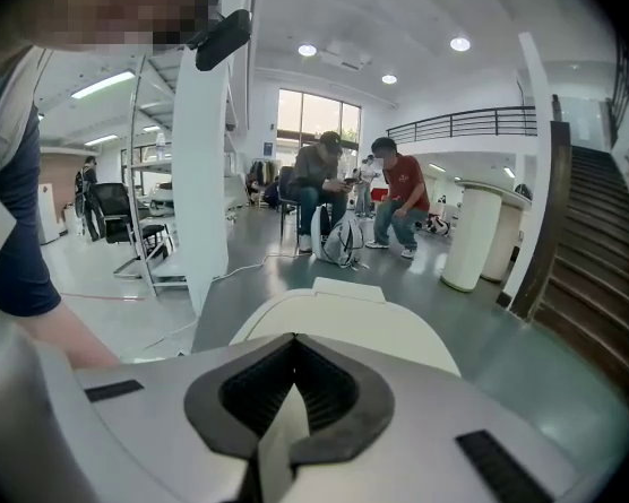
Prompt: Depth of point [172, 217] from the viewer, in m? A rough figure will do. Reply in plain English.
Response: Point [172, 217] appears at a camera distance of 1.0 m.

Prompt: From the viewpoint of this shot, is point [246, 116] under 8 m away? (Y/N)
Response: Y

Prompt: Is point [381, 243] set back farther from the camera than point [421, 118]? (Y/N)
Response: N

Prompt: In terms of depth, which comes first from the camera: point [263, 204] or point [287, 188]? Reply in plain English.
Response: Weighing point [263, 204] against point [287, 188] for camera distance, the nearer is point [287, 188].

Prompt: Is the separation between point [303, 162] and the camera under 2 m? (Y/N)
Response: Y

